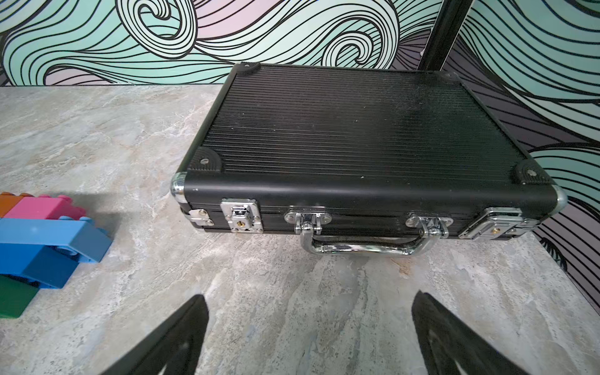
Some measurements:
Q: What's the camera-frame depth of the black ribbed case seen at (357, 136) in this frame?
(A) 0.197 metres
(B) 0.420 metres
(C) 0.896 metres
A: A
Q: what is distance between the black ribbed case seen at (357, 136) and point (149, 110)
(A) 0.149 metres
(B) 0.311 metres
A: B
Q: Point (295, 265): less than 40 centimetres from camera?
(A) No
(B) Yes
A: B
